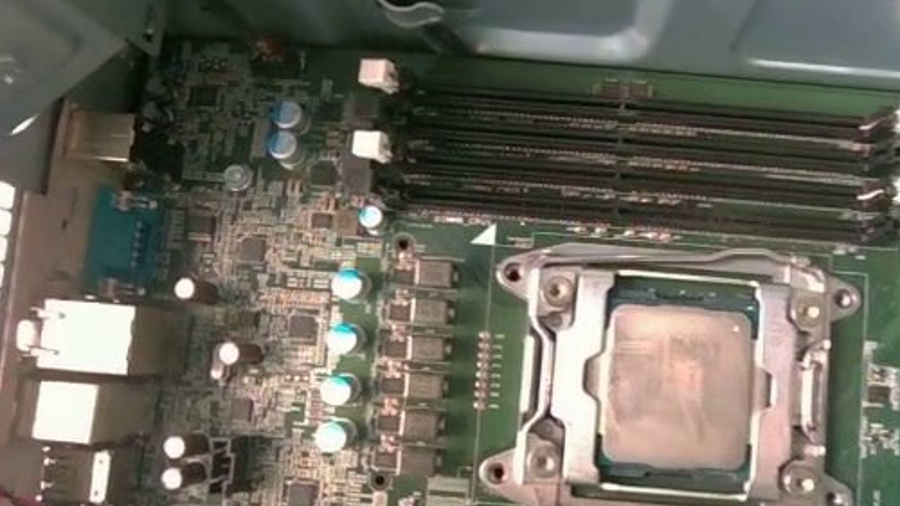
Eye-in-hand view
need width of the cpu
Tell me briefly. Approximately 40 mm.
